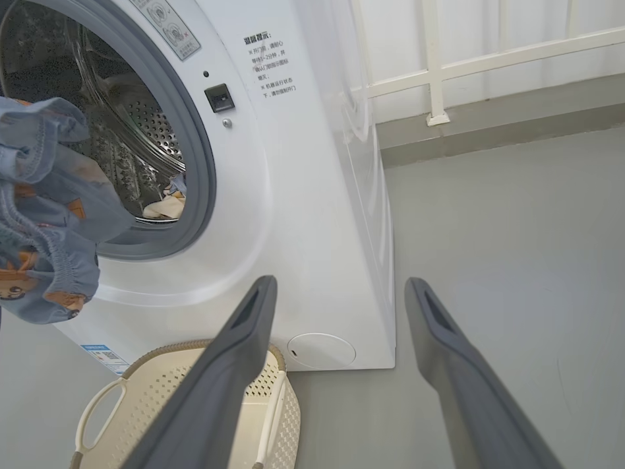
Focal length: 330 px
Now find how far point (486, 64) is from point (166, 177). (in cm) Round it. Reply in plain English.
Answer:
The segment joining point (166, 177) and point (486, 64) has a length of 90cm.
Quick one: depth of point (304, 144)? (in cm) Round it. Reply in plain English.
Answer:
The distance from the camera to point (304, 144) is 29cm.
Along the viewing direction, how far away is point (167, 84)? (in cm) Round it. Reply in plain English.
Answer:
Measured from the camera, point (167, 84) is 29cm away.
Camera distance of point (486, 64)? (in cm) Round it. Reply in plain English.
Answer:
The range from the camera to point (486, 64) is 87cm.
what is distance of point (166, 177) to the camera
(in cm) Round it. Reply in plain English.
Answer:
Point (166, 177) appears at a camera distance of 61cm.
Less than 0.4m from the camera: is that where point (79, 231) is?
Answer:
Yes
